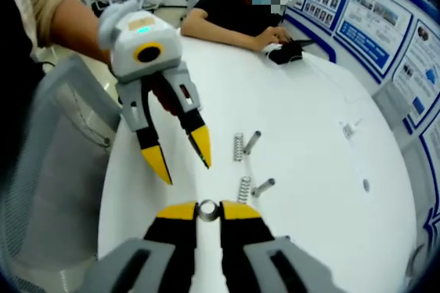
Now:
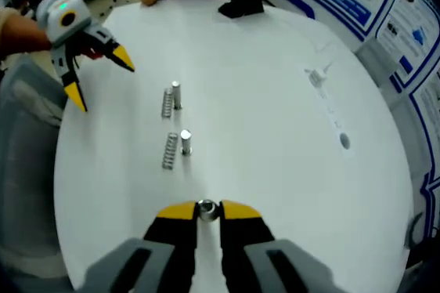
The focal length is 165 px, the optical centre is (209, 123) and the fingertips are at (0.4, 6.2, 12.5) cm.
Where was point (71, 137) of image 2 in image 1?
[121, 165]
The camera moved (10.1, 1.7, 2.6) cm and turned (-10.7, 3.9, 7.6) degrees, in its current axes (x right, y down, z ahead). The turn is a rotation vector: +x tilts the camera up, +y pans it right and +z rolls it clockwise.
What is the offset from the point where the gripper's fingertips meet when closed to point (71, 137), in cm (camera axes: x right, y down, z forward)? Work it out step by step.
Match in image 1: (121, 165)
Lens distortion: too large to triangulate
Estimated depth ≈ 21.5 cm
Right of the camera ≈ -24.3 cm
Down from the camera ≈ 2.4 cm
Offset = (right, down, depth) − fingertips = (-24.3, 2.4, 21.5) − (0.4, 6.2, 12.5) = (-24.7, -3.8, 9.0) cm
Is that point where the fingertips would close? no
